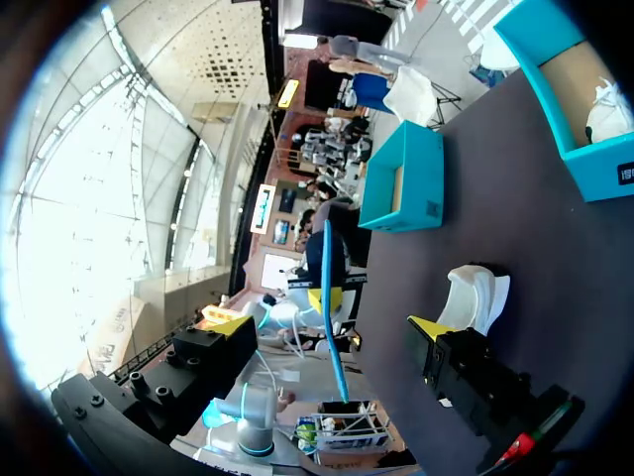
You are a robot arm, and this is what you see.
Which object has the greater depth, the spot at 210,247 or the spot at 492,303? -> the spot at 210,247
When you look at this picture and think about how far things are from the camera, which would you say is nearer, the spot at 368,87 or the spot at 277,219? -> the spot at 368,87
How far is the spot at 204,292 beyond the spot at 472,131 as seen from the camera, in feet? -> 19 feet
